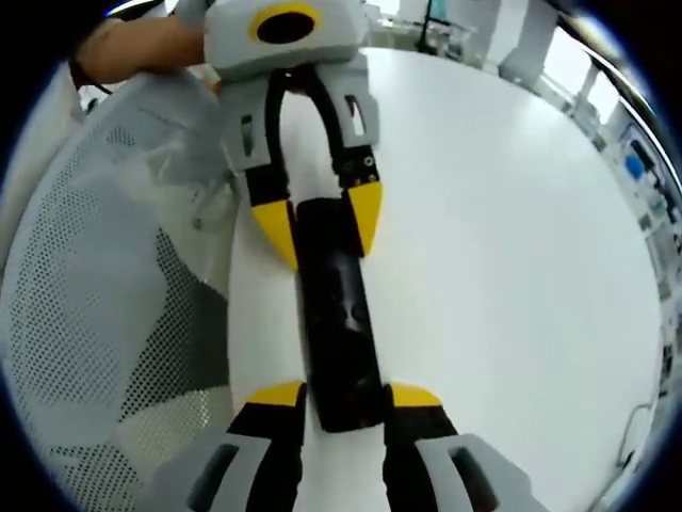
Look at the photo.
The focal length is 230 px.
As for the point at (451, 130) and the remote control at (339, 320), the farther away is the point at (451, 130).
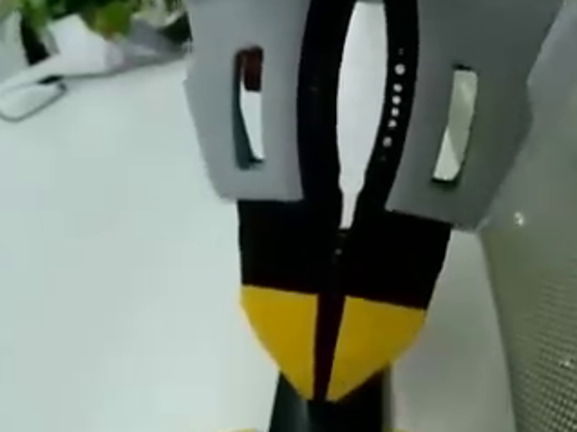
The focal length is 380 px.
As for the point at (104, 328) and the point at (371, 73), the farther away is the point at (371, 73).
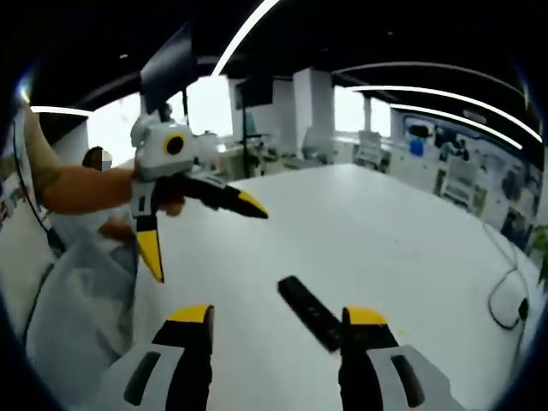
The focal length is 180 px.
As for the remote at (309, 312) and the point at (417, 199), the farther away is the point at (417, 199).
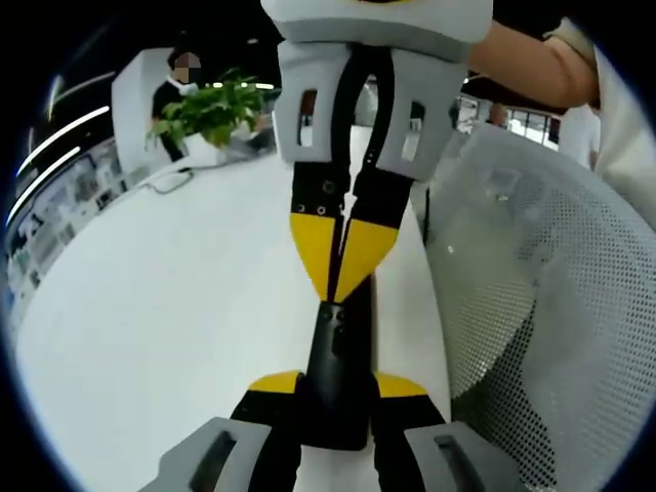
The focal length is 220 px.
As for the leafy plant at (210, 108) and the remote control at (338, 379), the farther away is the leafy plant.
